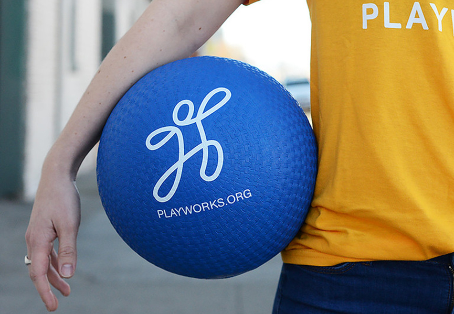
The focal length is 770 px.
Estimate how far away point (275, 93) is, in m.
0.927
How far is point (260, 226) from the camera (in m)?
0.876
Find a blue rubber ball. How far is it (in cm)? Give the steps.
Pixel: (207, 166)
Endpoints: (196, 277), (218, 58)
Apparent size = √((218 - 196)² + (277 - 58)²) = 220 px
True size ≈ 25.0 cm
Distance from the camera = focal length · true size / apparent size = 770 · 25.0 / 220 = 87.5 cm
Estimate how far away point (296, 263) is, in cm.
87.9
